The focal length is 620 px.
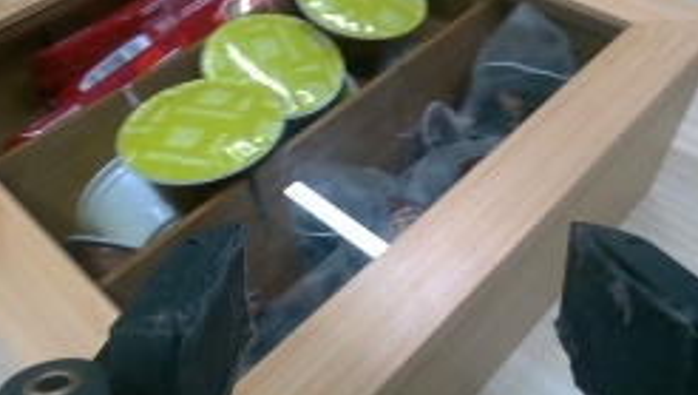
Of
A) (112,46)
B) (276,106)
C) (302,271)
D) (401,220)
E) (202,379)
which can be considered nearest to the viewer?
(202,379)

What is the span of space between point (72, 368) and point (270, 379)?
0.069 meters

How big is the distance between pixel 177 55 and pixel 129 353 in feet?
0.610

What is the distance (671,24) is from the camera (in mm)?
209

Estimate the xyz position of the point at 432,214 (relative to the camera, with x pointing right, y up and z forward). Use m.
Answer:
(0.022, -0.005, 0.160)

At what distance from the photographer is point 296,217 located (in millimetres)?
213

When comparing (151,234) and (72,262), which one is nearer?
(72,262)

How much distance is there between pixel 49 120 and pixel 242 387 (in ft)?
0.474

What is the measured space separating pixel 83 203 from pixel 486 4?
168 millimetres

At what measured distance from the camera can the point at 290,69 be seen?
233 mm

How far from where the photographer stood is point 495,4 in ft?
0.808

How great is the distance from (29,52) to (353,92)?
132 millimetres

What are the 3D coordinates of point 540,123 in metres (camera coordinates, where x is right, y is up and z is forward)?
(0.056, 0.021, 0.181)

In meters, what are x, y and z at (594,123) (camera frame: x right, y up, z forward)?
(0.071, 0.021, 0.180)

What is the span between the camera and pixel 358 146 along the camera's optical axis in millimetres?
222

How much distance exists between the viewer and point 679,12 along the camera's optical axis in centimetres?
21.4

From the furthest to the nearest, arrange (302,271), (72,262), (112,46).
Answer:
(112,46), (302,271), (72,262)

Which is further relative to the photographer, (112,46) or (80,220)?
(112,46)

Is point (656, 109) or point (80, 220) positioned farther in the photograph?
point (80, 220)

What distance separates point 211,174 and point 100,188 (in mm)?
57

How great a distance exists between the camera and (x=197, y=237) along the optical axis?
0.313 ft

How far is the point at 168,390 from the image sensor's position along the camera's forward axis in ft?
0.229

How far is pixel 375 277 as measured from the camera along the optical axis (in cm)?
14.8
